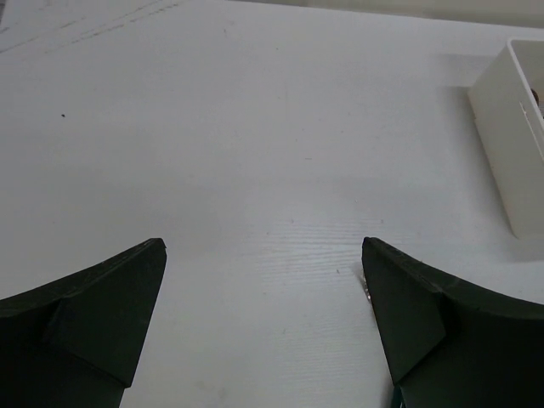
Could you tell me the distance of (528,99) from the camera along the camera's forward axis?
40.5cm

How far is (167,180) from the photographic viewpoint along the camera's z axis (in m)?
0.39

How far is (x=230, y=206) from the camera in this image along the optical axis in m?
0.39

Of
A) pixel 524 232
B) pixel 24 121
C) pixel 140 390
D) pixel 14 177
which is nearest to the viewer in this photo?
pixel 140 390

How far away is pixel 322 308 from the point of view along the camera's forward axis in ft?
1.22

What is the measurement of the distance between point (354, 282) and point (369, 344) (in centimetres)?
6.9

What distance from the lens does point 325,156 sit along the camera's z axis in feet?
1.43

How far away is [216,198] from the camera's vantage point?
39.5 centimetres

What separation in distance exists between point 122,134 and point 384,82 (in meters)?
0.38

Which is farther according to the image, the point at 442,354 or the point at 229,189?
the point at 229,189

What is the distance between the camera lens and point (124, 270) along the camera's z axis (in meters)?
0.11

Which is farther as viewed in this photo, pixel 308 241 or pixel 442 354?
pixel 308 241

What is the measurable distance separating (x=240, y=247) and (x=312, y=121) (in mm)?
199

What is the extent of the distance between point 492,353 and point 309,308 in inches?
12.53

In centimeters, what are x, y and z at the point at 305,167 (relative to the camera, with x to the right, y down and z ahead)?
(4.0, -5.2, 42.7)

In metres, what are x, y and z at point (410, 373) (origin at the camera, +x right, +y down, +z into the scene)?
(0.041, 0.049, 0.099)

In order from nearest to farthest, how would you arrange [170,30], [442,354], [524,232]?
1. [442,354]
2. [524,232]
3. [170,30]

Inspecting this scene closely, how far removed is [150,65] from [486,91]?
1.544 feet

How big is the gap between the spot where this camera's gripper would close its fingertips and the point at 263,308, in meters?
0.23

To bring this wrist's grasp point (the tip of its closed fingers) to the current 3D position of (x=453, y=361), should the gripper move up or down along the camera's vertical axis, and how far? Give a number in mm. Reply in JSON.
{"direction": "down", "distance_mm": 19}

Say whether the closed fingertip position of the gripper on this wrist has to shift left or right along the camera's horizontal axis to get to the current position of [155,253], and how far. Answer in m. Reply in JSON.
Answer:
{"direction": "left", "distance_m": 0.044}

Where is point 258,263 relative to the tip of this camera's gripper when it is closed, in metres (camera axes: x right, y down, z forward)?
(-0.012, 0.045, 0.227)

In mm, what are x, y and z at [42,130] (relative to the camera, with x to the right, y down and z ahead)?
(-276, -93, 390)

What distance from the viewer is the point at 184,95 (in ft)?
1.43

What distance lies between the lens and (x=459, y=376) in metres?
0.07

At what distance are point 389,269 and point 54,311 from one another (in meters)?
0.10

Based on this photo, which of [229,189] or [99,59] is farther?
[99,59]
